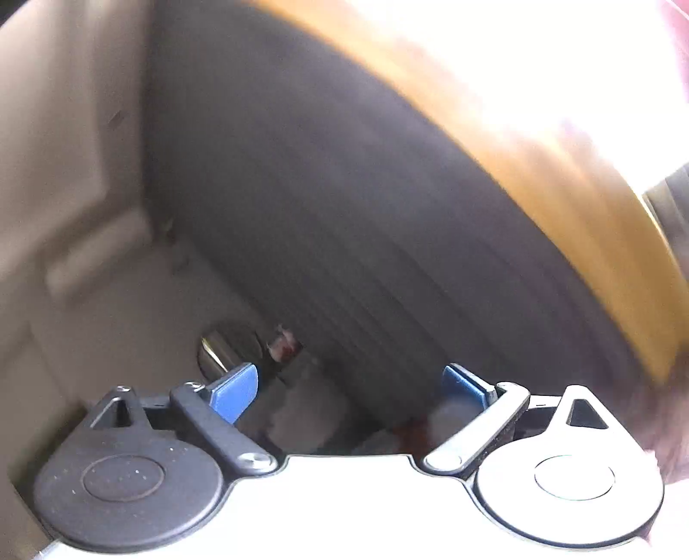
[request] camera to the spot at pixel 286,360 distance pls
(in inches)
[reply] 74.4 inches
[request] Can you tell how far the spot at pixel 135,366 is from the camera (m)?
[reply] 1.715 meters
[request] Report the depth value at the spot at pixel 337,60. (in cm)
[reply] 69.1 centimeters
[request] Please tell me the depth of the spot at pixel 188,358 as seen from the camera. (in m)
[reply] 1.891 meters
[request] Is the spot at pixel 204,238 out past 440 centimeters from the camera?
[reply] No
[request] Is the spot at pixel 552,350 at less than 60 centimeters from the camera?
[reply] No
